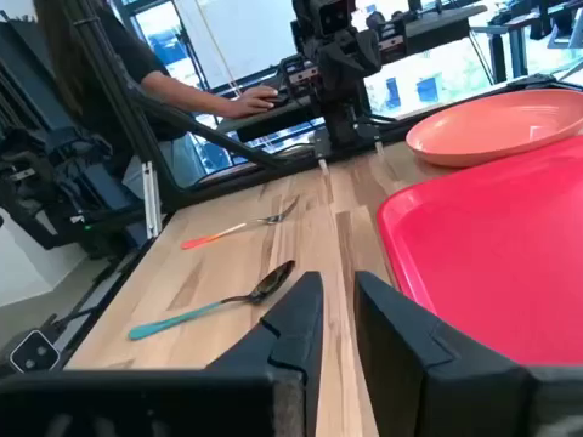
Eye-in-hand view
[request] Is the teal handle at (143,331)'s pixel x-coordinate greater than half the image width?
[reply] no
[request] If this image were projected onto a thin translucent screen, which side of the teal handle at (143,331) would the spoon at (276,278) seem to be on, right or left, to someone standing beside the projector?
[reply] right
